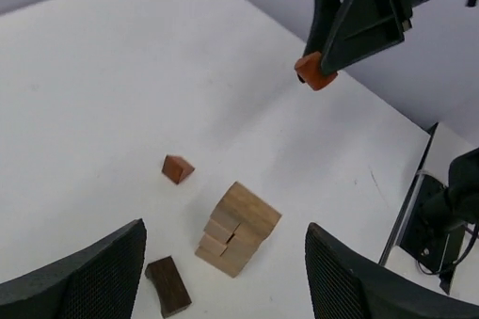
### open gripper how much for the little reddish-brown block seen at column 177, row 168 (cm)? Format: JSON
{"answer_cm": 3.7}

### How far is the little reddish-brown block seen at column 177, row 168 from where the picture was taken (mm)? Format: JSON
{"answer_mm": 492}

